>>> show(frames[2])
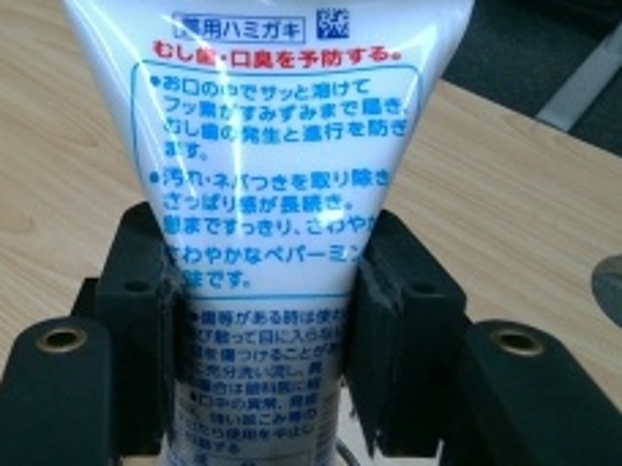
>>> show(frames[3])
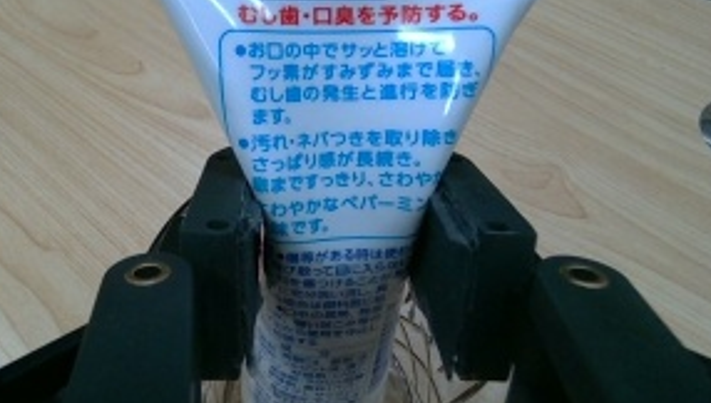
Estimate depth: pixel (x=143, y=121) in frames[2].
8.2 cm.
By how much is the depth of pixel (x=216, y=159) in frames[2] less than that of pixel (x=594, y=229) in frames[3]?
15.5 cm.
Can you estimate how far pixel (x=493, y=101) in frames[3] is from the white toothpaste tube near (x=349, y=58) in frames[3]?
20.6 cm.
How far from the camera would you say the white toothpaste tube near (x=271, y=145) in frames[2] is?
8.3 cm.
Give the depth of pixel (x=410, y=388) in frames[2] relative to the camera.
8.0 cm.
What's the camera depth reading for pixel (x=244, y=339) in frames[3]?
7.9 cm.
